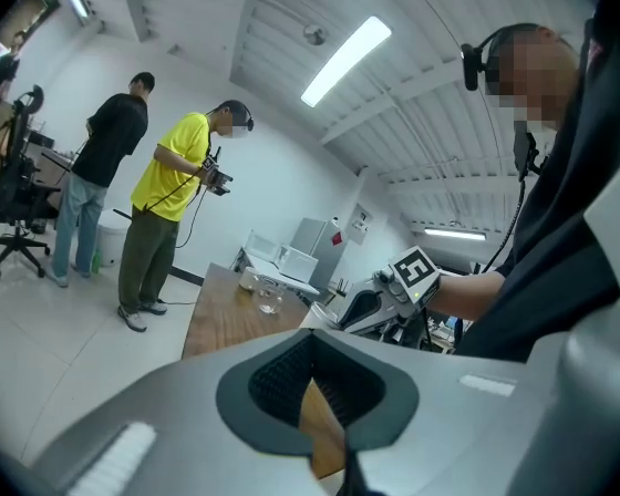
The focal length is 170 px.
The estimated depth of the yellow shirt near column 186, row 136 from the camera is 69 centimetres.
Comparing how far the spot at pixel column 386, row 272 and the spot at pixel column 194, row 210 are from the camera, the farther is the spot at pixel column 194, row 210.
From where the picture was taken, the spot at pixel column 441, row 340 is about 171 centimetres away.
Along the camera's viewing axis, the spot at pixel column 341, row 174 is 271 centimetres out.
